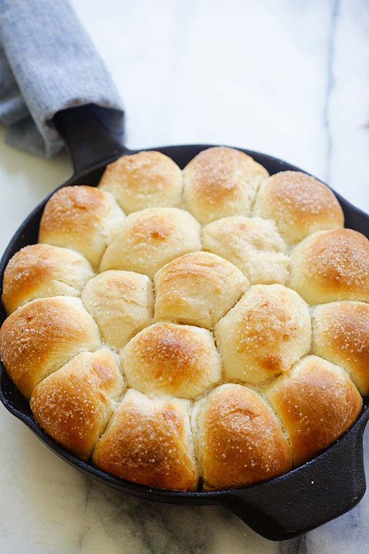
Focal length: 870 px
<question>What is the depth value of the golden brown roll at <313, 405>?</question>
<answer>21.8 in</answer>
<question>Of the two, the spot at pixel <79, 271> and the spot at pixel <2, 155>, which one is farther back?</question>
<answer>the spot at pixel <2, 155></answer>
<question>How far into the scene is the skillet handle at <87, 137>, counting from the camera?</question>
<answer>28.1 in</answer>
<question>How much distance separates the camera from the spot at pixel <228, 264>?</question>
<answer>23.5 in</answer>
